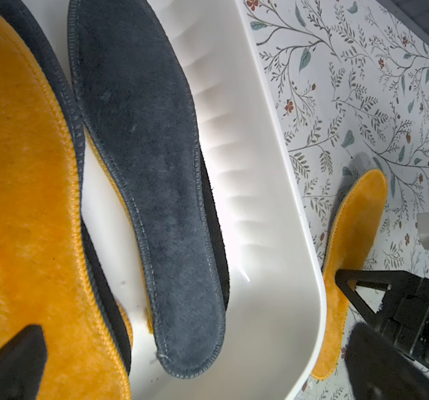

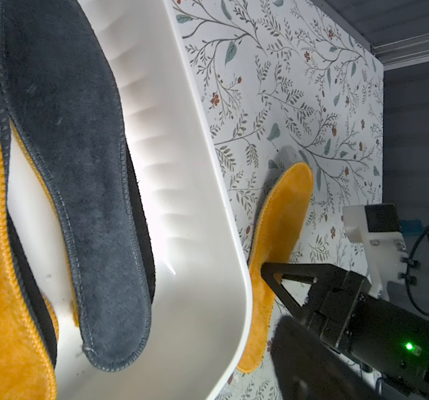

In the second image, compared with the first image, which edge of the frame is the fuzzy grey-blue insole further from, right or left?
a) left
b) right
b)
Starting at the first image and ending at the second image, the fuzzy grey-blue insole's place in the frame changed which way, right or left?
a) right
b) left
b)
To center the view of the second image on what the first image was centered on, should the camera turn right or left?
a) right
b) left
b)
